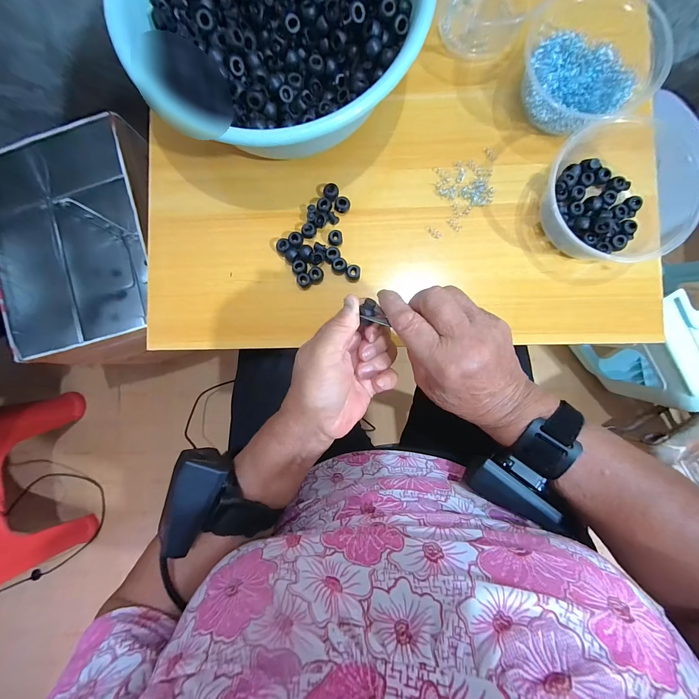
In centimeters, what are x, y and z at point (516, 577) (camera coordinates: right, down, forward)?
(9.4, 12.8, 17.3)

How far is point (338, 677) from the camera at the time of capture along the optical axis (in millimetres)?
142

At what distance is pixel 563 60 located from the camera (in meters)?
0.33

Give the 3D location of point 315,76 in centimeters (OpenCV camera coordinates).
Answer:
(-3.6, -28.8, 32.6)

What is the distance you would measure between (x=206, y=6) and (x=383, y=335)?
0.34m

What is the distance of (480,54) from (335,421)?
450 millimetres

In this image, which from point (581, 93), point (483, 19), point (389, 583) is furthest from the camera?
point (483, 19)

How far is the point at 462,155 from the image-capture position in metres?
0.36

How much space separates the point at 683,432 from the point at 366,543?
75.6cm

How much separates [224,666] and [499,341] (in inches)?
9.56

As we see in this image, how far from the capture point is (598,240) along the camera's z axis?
1.091ft

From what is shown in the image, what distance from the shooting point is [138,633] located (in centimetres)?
20.9

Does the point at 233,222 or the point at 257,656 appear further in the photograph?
the point at 233,222

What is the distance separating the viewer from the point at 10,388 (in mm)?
968

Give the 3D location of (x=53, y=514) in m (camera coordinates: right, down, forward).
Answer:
(-0.786, 0.440, 0.821)

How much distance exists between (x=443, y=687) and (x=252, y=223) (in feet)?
1.37

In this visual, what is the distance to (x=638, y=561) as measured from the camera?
8.54 inches

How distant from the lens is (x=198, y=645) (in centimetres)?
16.5

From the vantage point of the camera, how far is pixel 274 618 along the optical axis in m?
0.16

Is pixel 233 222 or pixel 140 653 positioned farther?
pixel 233 222

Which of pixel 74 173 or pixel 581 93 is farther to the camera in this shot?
pixel 74 173

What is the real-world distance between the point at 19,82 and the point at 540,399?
1.14 m

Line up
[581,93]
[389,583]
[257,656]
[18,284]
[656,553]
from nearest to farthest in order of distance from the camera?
[257,656] < [389,583] < [656,553] < [581,93] < [18,284]
